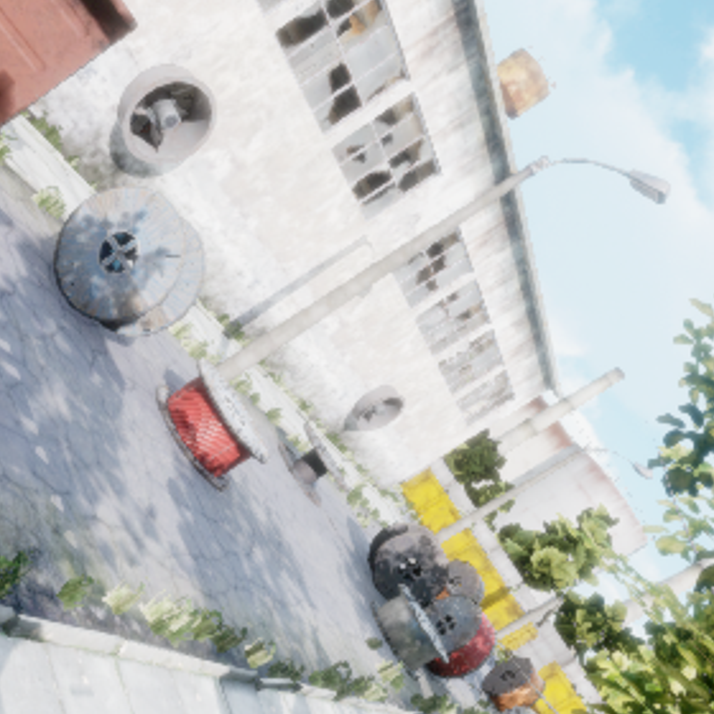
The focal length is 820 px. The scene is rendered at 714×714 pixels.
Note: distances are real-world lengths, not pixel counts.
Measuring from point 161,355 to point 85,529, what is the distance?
304 inches

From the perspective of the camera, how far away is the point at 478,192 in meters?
26.4

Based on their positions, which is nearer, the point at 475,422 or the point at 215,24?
the point at 215,24

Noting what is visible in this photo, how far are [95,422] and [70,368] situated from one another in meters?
0.83

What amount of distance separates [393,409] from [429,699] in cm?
1672

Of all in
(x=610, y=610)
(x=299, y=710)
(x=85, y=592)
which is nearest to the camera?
(x=85, y=592)

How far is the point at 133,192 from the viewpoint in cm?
1172

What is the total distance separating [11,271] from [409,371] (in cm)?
2392

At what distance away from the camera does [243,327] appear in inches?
1009

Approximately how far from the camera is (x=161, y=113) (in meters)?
17.6

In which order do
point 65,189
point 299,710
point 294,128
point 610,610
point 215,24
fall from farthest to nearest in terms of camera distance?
point 610,610, point 294,128, point 215,24, point 65,189, point 299,710

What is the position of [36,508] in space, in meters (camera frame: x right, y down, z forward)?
(-2.90, 1.38, 7.03)

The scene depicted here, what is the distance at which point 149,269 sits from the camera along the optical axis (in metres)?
11.4

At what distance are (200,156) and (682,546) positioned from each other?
16829 mm

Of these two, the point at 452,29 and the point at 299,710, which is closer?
the point at 299,710

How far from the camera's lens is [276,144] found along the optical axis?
2065 cm

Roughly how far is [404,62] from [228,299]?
8252 mm

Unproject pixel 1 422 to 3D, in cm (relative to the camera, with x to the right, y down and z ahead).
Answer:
(-339, 62, 737)

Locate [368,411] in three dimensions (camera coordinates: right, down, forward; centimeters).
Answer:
(31, 230, 3392)

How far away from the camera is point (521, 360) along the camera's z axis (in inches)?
1472

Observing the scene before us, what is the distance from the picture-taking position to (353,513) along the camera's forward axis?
26.6 metres

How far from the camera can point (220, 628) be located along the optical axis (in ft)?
29.1

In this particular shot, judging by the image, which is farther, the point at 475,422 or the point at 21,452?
the point at 475,422
